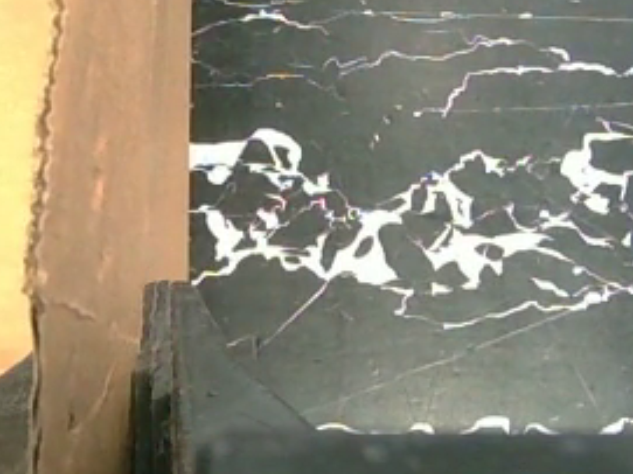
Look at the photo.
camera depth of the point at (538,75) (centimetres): 35.3
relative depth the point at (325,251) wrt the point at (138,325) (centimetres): 21.0
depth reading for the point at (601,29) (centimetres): 35.9
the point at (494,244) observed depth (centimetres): 33.0
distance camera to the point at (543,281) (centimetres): 32.6
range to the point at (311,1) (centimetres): 36.4
